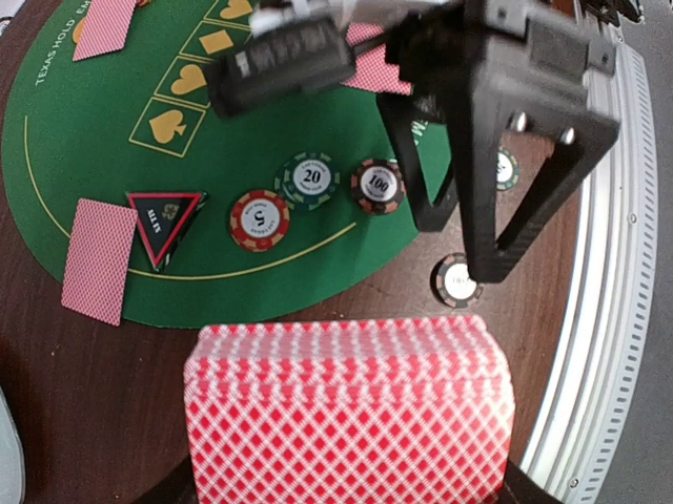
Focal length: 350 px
Can you tell me which is farther away, point x=75, y=397 or point x=616, y=89? Point x=616, y=89
Does point x=404, y=391 appear deeper in the image than point x=602, y=271? Reply YES or NO. NO
What is the true 3D distance from point x=75, y=397 to point x=102, y=278? ~106 mm
